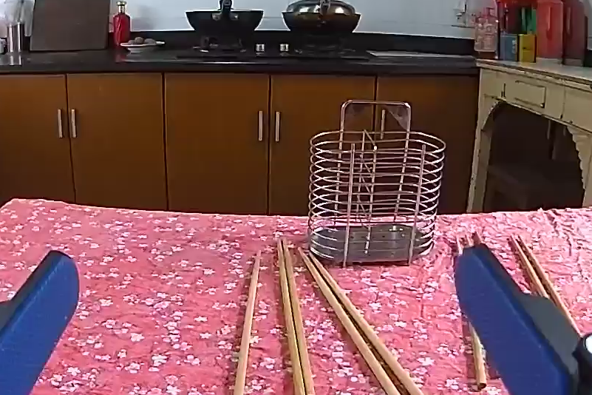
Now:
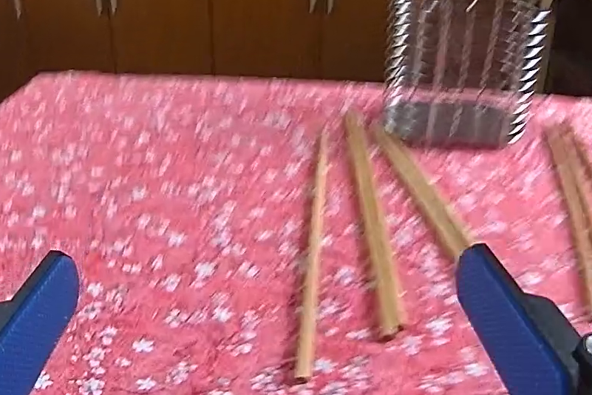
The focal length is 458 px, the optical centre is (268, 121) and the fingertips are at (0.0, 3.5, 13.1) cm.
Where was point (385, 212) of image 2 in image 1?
[304, 316]
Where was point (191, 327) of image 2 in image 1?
out of view
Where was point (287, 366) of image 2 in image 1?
out of view
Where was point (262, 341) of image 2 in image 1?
out of view
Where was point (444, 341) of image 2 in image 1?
out of view
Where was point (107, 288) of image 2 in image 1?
[83, 371]
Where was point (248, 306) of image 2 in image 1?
[193, 385]
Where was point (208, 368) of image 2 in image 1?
out of view
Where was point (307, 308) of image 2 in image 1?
[238, 385]
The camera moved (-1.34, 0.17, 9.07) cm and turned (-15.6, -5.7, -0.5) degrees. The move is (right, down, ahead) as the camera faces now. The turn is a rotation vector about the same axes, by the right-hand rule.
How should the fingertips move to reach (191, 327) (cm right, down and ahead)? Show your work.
Same point in image 1: out of view, so can't triangulate
Depth by eye ≈ 22.7 cm
Right of the camera ≈ -4.2 cm
Down from the camera ≈ 11.1 cm
Offset = (right, down, depth) - fingertips = (-4.2, 11.1, 22.7) - (0.0, 3.5, 13.1) = (-4.2, 7.6, 9.6) cm
Is that point where the fingertips would close? no
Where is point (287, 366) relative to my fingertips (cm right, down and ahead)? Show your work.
Same point in image 1: out of view, so can't triangulate
Depth by eye ≈ 20.4 cm
Right of the camera ≈ 0.9 cm
Down from the camera ≈ 12.2 cm
Offset = (right, down, depth) - fingertips = (0.9, 12.2, 20.4) - (0.0, 3.5, 13.1) = (0.9, 8.7, 7.3) cm
Is that point where the fingertips would close? no
